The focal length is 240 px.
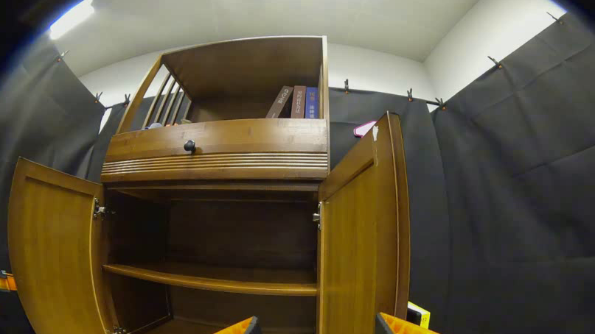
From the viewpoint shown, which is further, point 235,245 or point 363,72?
point 363,72

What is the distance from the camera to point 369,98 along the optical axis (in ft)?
4.089

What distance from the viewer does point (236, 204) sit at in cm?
79.6

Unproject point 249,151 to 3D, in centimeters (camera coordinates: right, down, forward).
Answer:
(-9.8, -3.9, 47.6)

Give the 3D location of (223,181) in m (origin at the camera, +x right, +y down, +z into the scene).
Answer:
(-0.151, 0.029, 0.462)

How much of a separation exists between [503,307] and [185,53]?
1622 millimetres

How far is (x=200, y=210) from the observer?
790 millimetres

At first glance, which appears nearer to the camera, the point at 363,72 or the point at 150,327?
the point at 150,327

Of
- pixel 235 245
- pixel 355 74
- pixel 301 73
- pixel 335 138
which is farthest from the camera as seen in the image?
pixel 355 74

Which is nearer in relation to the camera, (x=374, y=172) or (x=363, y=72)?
(x=374, y=172)

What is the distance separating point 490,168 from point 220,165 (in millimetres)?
1047

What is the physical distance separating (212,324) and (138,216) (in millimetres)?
523

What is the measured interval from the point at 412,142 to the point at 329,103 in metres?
0.486

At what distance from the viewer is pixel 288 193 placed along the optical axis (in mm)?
531

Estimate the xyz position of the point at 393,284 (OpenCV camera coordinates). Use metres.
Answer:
(0.068, 0.093, 0.137)

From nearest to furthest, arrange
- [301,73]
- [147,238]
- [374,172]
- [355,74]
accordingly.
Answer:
[374,172] < [147,238] < [301,73] < [355,74]

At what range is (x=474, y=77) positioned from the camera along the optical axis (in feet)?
4.543

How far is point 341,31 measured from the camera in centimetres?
214.1

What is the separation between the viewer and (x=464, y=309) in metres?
0.653

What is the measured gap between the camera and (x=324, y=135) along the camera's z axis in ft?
1.626

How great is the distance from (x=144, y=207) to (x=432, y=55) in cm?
285.9

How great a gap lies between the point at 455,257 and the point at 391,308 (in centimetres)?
103.0

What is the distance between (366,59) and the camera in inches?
86.74
